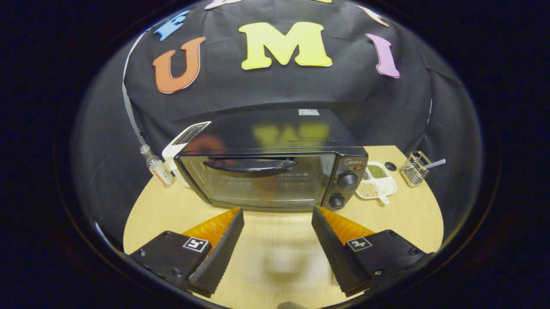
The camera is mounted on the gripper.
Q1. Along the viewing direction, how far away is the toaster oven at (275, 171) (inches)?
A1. 7.0 in.

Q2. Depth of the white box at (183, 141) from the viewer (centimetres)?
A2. 33.9 cm.

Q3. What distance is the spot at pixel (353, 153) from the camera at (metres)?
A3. 0.170 m.

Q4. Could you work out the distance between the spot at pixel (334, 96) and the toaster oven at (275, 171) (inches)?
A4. 19.6 in.

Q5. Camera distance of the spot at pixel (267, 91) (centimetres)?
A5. 48.4 cm.

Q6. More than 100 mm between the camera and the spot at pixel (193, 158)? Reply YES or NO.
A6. YES.

